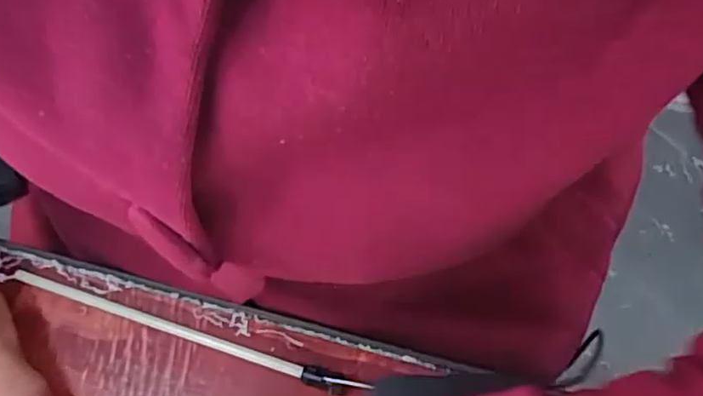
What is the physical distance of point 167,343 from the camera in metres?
0.343

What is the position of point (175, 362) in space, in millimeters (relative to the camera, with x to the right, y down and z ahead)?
(-96, 90, 338)

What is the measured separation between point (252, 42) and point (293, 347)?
0.210 m

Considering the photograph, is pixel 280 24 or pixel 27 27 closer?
pixel 280 24

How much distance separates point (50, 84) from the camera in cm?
18.6

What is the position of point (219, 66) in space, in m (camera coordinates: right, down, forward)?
(-0.037, -0.037, 0.173)

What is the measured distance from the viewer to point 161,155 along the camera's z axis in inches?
7.25

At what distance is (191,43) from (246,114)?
0.024 metres

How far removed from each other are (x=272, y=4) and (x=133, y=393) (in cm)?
25.4

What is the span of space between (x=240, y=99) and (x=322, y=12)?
0.037 metres

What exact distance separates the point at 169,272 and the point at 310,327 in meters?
0.087

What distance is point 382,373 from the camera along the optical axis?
327 millimetres

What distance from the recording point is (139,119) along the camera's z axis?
182 millimetres

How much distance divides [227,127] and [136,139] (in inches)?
1.16

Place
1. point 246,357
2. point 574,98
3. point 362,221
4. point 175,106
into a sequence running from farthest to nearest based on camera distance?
point 246,357
point 362,221
point 175,106
point 574,98

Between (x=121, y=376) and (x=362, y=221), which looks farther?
(x=121, y=376)

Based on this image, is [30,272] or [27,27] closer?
[27,27]

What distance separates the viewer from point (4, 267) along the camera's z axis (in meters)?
0.364

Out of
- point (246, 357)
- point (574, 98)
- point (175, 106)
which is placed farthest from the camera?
point (246, 357)

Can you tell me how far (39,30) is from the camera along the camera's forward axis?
7.10 inches

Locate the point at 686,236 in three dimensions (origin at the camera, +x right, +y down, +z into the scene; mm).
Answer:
(553, 63, 986)

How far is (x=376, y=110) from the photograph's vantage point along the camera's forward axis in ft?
0.510

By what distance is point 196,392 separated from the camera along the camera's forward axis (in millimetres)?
330
